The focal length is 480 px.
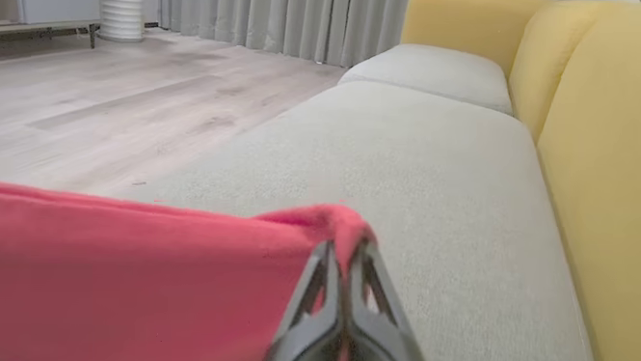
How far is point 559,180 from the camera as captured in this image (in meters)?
0.843

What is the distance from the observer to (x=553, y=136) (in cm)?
103.0

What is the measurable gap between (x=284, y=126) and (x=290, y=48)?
9.352 ft

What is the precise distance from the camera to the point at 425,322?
405 mm

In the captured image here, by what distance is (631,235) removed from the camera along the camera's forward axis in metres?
0.484

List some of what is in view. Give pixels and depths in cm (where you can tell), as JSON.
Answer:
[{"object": "garment", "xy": [11, 285]}, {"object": "light wood floor", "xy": [40, 101], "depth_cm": 185.0}, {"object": "white ribbed pot", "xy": [122, 10], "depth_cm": 301.4}]

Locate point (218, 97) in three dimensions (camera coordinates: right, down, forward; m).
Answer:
(-0.473, -0.384, 2.263)

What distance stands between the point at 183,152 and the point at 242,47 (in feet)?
6.896

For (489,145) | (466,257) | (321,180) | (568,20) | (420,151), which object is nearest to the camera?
(466,257)

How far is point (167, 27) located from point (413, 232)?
145.49 inches

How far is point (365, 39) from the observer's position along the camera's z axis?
3351 mm

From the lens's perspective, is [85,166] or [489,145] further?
[85,166]

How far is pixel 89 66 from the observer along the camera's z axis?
96.54 inches

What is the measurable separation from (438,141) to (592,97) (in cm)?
28.6

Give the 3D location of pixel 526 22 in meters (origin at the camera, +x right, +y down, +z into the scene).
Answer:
(0.950, -0.725, 2.200)

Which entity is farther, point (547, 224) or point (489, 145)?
point (489, 145)

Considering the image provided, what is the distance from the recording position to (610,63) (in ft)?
2.620

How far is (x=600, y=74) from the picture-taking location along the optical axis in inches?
32.87
